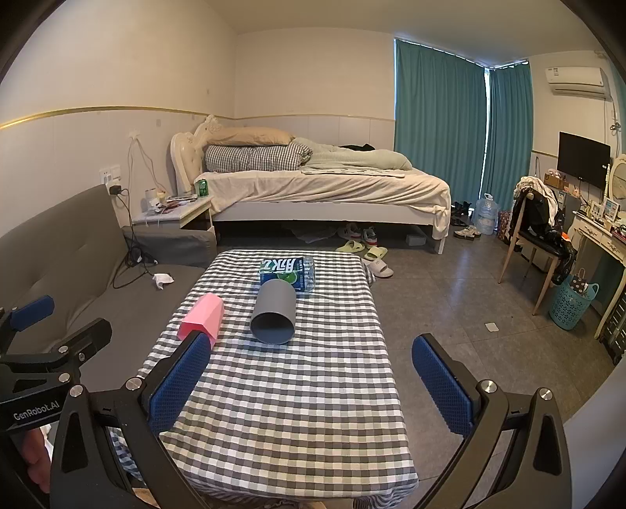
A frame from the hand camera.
What's the z-distance of pixel (164, 164) from the camera? A rough figure will do.
143 centimetres
At what distance from the camera does pixel (391, 83) appear? A rough figure will do.
243 centimetres
Which is the far one, pixel (423, 194) or pixel (144, 222)?
Pixel (423, 194)
depth of pixel (504, 143)
A rough figure will do.
231 centimetres
Estimate how far from the lens pixel (160, 214) is. A rough figure will do.
118 centimetres
Can you measure pixel (164, 164) to pixel (504, 143)? A rough figure will do.
405 centimetres
What's the spatial distance between pixel (160, 214) and pixel (423, 194)? A rough figure will do.
176 centimetres
